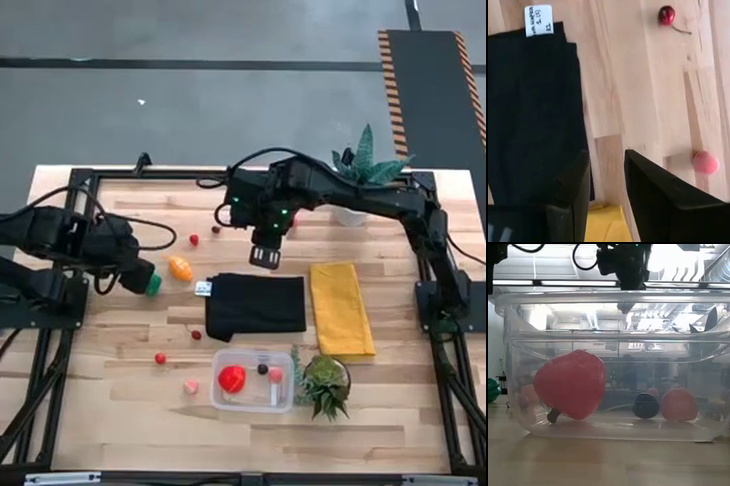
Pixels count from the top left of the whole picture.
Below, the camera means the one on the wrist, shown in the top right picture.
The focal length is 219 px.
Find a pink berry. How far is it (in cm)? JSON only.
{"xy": [705, 162], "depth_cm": 28.1}
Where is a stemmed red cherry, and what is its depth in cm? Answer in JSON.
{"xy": [666, 15], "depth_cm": 26.7}
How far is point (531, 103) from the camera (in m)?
0.285
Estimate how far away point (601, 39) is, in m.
0.285
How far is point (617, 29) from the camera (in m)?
0.283
